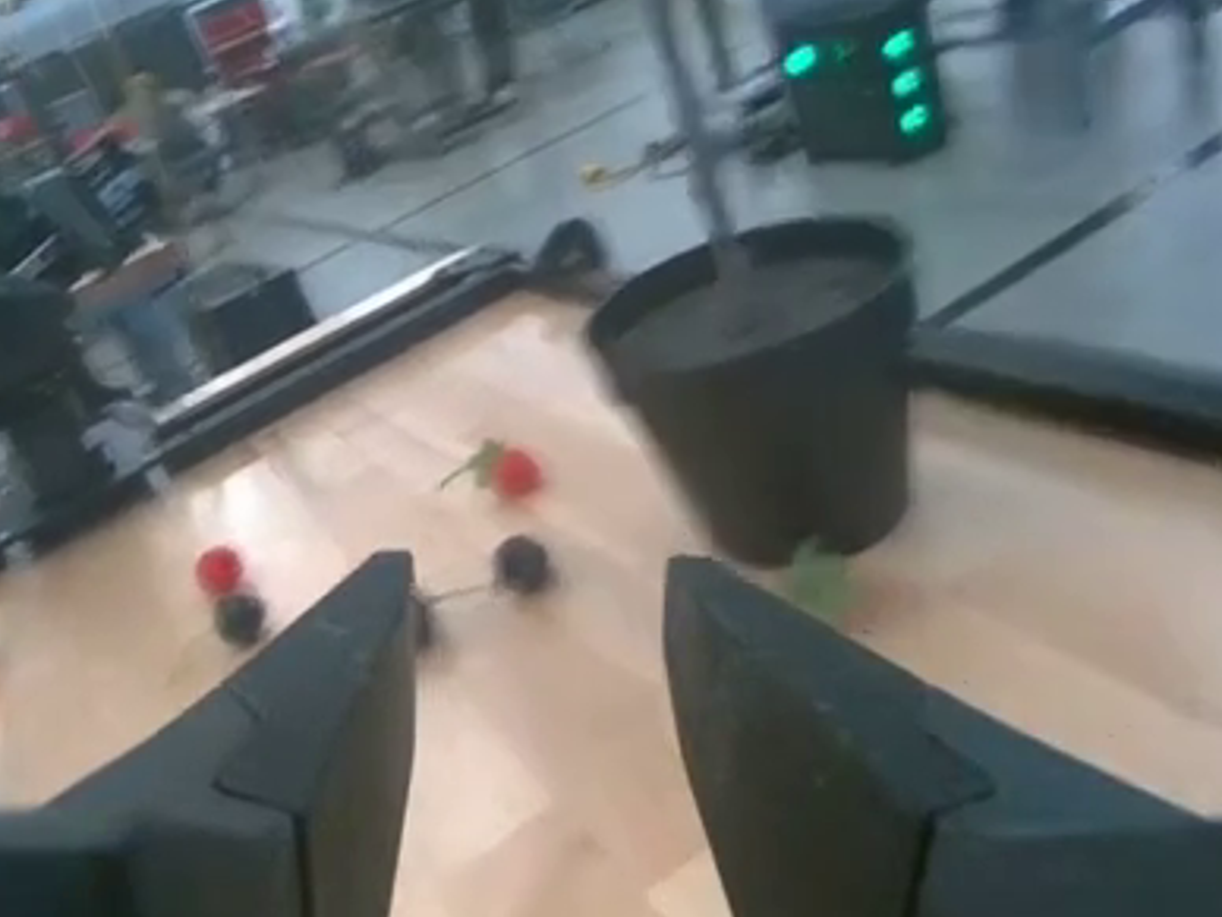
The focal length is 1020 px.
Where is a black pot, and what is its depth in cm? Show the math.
Pixel: (770, 398)
Opposite edges: (638, 415), (906, 374)
Span in pixels = √((906 − 638)² + (415 − 374)²) = 271 px
Actual span ≈ 9.1 cm
Depth = focal length × actual span ÷ span in pixels = 1020 × 9.1 ÷ 271 = 34.3 cm
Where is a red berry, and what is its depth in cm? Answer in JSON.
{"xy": [218, 568], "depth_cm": 55.1}
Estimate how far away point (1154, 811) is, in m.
0.06
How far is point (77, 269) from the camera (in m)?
0.57
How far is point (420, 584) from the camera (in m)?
0.48
